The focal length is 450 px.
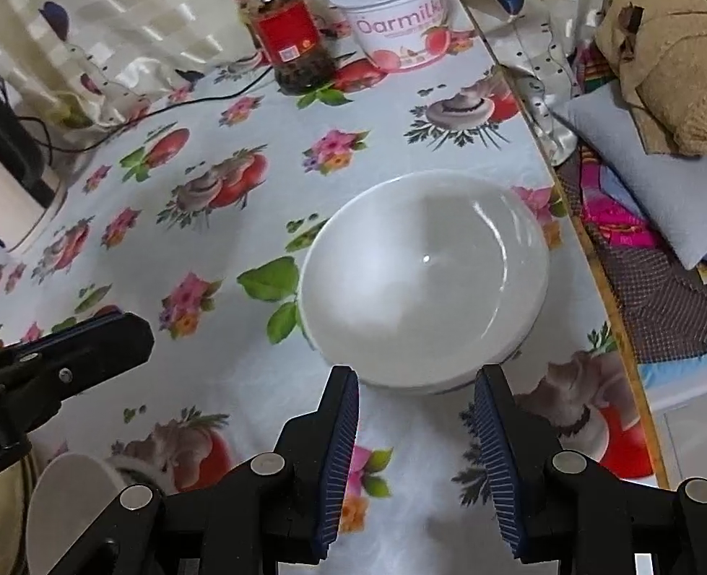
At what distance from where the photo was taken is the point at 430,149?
0.313 metres

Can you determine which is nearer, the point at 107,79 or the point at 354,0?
the point at 354,0

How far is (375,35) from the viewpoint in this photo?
35.6 cm

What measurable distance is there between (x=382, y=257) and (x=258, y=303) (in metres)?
0.107

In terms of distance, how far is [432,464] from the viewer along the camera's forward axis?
19.9cm

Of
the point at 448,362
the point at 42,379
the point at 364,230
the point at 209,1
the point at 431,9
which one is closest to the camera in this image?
the point at 42,379

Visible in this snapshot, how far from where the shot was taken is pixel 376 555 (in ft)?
0.604

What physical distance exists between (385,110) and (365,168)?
0.074 m

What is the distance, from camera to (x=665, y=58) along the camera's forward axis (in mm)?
328

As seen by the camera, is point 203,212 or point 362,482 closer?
point 362,482

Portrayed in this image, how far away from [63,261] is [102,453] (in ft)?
0.882

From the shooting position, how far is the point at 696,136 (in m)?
0.319

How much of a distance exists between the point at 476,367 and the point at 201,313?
0.217 m

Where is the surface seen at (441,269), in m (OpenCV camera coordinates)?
(0.043, -0.009, 0.213)

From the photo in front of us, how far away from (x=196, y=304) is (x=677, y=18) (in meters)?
0.555

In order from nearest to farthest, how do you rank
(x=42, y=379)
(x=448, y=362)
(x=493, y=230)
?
(x=42, y=379), (x=448, y=362), (x=493, y=230)

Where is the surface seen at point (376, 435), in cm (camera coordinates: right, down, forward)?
(1.0, 7.5, 21.7)

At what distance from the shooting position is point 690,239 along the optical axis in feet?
1.226

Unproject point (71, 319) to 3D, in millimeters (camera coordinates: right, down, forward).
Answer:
(-280, 35, 375)

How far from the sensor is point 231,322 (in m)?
0.292

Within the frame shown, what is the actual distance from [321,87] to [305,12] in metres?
0.083

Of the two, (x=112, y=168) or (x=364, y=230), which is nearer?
(x=364, y=230)

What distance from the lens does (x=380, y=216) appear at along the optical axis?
22.2 cm
